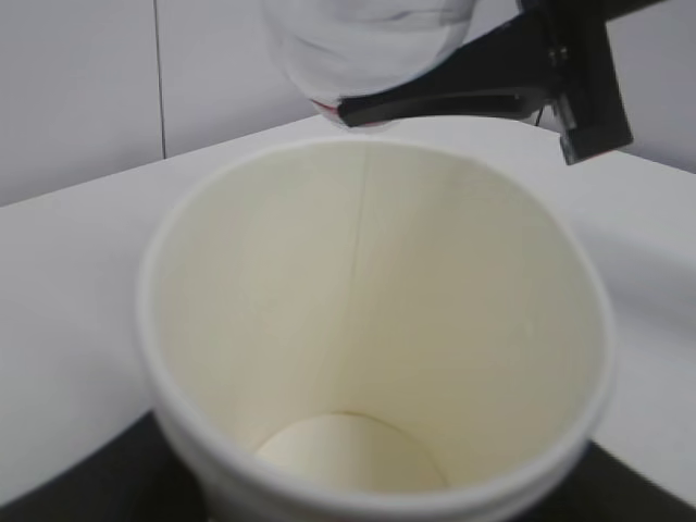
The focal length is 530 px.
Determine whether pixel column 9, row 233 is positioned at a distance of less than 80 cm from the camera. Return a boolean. True
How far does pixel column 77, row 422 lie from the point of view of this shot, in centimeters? 20.6 cm.
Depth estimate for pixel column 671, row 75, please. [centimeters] 55.2 cm.
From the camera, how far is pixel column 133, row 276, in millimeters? 289 mm.
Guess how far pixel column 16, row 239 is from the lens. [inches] 12.0 in.
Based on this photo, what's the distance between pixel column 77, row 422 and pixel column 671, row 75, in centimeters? 60.4 cm.
